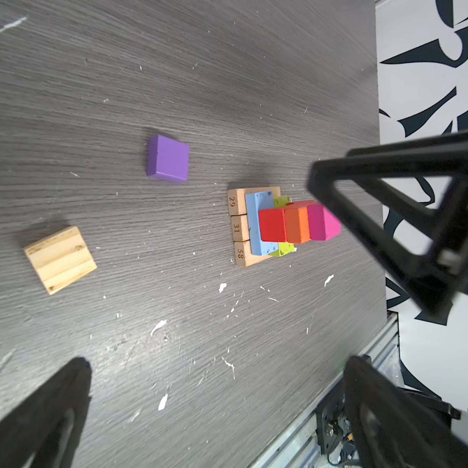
<question>Suppose the plain tan block at 60,257 is centered in the frame; which way should the camera turn to center the orange block at 296,210 instead, right or left?</question>
<answer>right</answer>
<question>From the camera's view, which way should the plain tan block at 60,257 be slid if it is meant to get closer to the purple block at 166,153 sideways: right or left?</question>
<answer>right</answer>
<question>If the orange block at 296,210 were exchanged with the purple block at 166,153, would the orange block at 296,210 have to travel rightward in the camera's view?</question>
<answer>no</answer>
